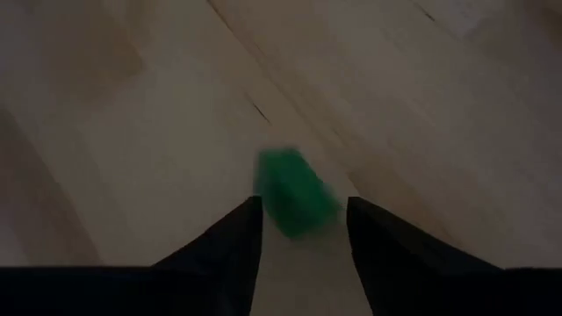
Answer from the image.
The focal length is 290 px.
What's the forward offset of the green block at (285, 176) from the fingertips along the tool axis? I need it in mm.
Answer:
Around 16 mm
